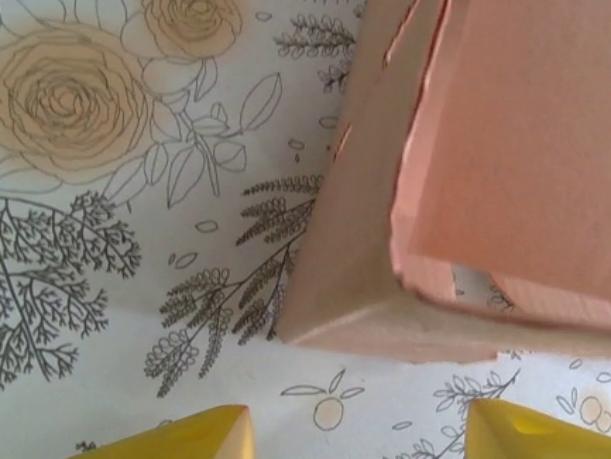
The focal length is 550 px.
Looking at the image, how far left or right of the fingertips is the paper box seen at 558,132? right by 2.5 cm
